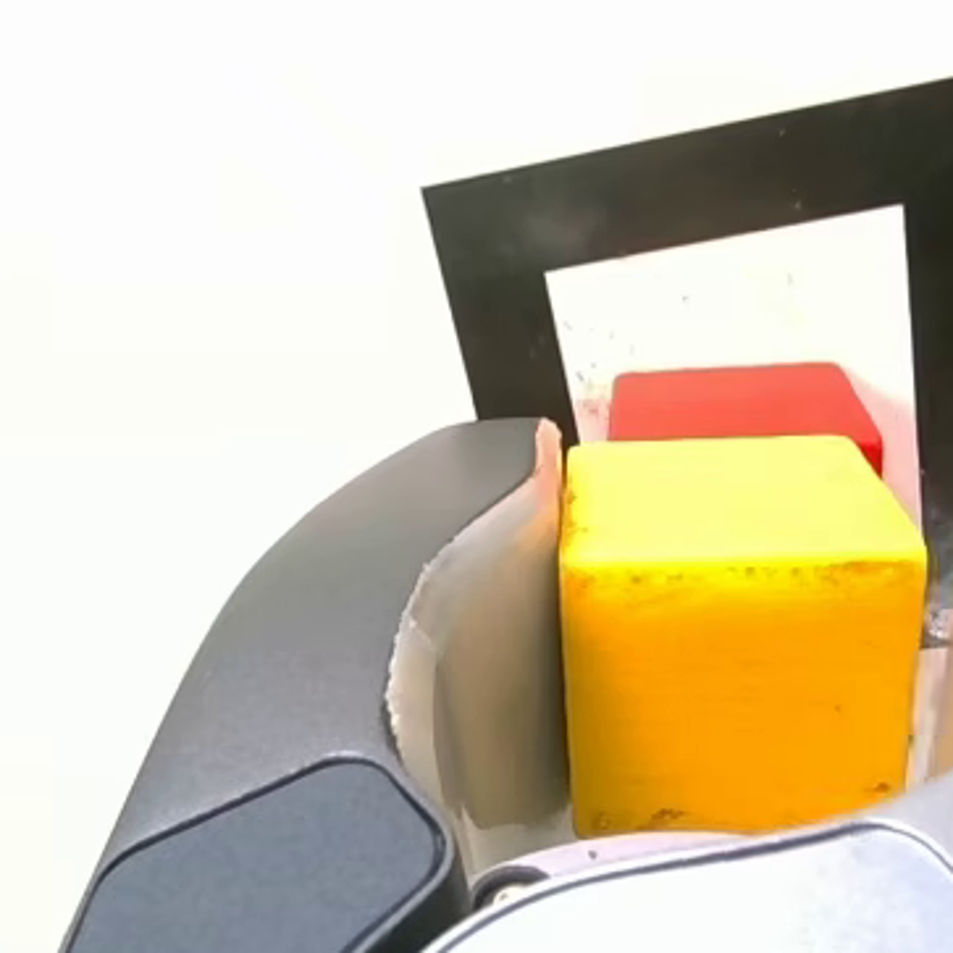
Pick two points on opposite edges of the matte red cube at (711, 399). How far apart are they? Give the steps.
Physical size ≈ 4.6 cm
Opposite edges: (612, 387), (873, 420)
Size in pixels = sqrt((873 - 612)^2 + (420 - 387)^2) = 263 px
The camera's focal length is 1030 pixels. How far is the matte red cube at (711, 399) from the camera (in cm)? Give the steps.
Depth = focal length * physical size / size in pixels = 1030 * 4.6 / 263 = 18.0 cm
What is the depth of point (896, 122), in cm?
16.5
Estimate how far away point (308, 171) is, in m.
0.177
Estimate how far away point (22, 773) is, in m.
0.242
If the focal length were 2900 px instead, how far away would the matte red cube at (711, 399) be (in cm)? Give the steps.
Depth = focal length * physical size / size in pixels = 2900 * 4.6 / 263 = 50.7 cm
